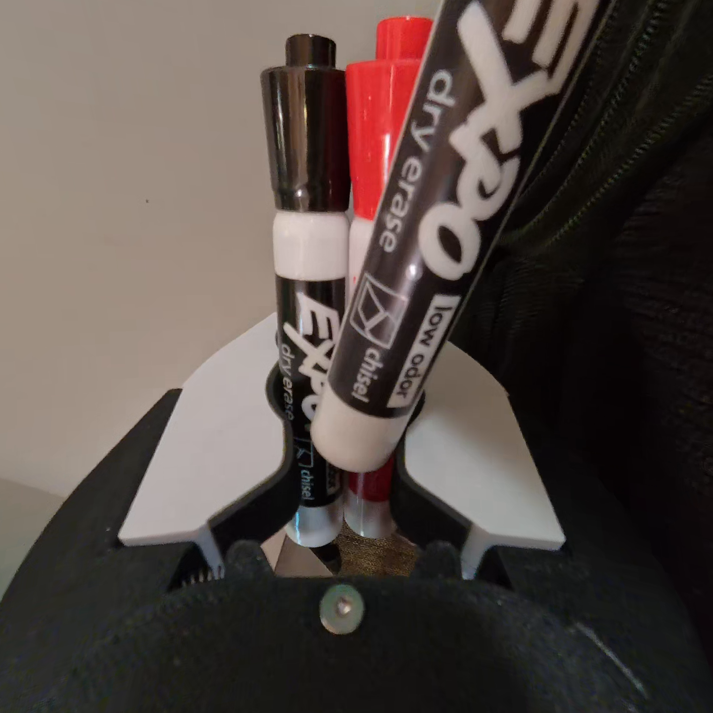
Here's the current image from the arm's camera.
[request] Let me know the depth of the spot at (229,242). (in millimeters) Digits only.
[reply] 141
[request] Range to the spot at (318,458) in millimeters? Digits only.
[reply] 96
[request] In terms of depth, which comes first from the camera: the spot at (645,251) or the spot at (309,459)?
[reply] spot at (309,459)
[request] What's the depth to the spot at (609,203) in millimeters? Digits only.
[reply] 173
[request] Not the pixel distance, the real one: how far is the spot at (712,498) from the spot at (40,104) in millimeters? Digits only.
[reply] 258
